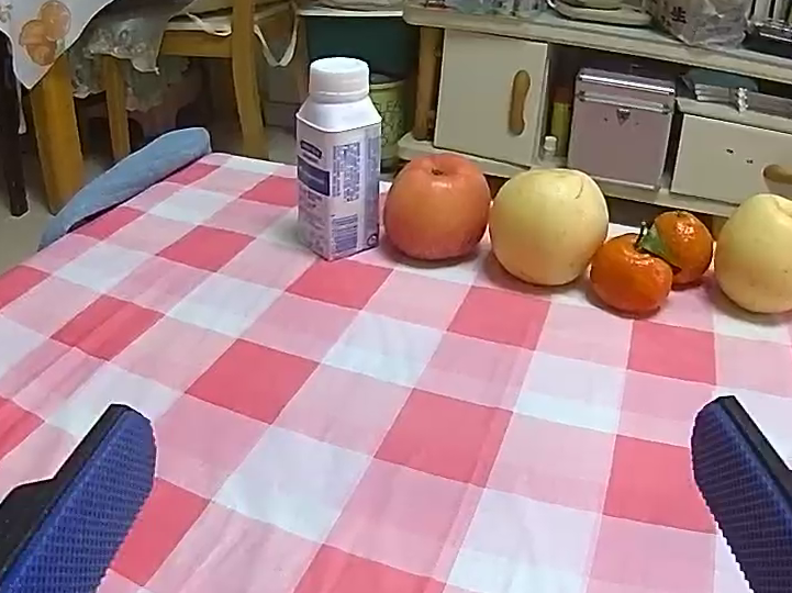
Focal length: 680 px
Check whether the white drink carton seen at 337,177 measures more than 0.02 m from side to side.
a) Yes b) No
a
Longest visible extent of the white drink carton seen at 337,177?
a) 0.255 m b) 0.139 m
b
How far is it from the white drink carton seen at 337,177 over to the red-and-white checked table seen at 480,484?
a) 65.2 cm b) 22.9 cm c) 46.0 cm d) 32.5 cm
b
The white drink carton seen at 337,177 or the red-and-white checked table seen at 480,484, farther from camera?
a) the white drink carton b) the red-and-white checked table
a
